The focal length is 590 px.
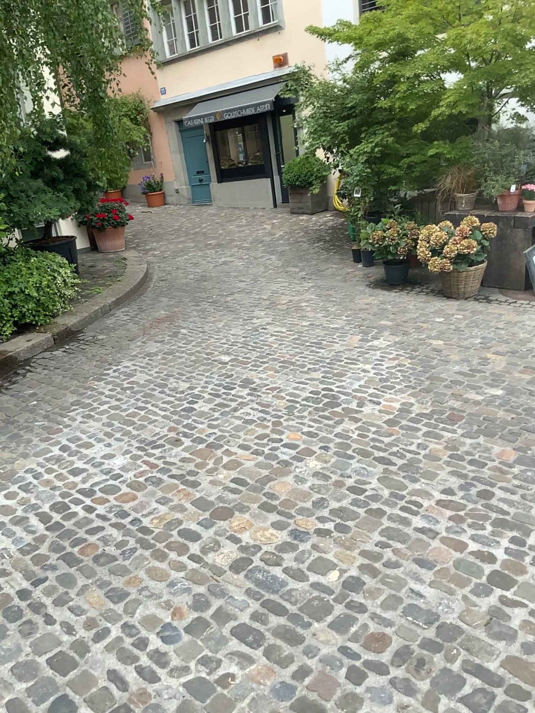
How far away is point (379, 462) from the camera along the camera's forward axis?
3.04 metres

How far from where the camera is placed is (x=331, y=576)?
2.26 m

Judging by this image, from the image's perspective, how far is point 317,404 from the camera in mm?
3785

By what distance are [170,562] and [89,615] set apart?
37cm

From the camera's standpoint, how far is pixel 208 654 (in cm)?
196

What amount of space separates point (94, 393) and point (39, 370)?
90 centimetres

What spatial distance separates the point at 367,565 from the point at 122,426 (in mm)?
1970

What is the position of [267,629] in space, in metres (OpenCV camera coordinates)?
(0.00, 0.97, 2.05)

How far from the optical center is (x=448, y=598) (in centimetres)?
209

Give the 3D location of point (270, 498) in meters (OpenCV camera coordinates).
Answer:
(0.02, 0.71, 2.81)

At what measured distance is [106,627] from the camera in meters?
2.12

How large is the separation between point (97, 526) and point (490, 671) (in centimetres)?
172

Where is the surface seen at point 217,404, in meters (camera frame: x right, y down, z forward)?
(-0.32, 0.37, 3.93)

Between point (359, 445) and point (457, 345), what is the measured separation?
1663 mm

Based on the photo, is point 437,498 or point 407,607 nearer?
point 407,607

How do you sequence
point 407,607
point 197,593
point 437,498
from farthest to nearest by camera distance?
point 437,498
point 197,593
point 407,607

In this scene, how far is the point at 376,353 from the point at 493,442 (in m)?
1.52

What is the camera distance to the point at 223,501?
2822mm

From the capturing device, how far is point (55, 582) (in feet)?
7.75

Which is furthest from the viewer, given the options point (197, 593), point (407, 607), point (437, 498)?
point (437, 498)

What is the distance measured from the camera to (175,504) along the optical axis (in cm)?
283
